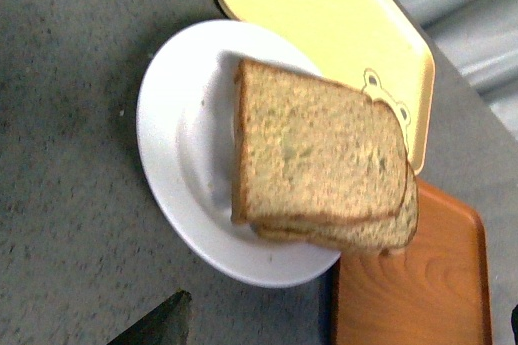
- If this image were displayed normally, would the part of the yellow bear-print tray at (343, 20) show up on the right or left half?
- right
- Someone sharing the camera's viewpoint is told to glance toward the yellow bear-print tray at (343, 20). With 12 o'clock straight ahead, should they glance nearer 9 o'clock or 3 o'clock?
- 3 o'clock
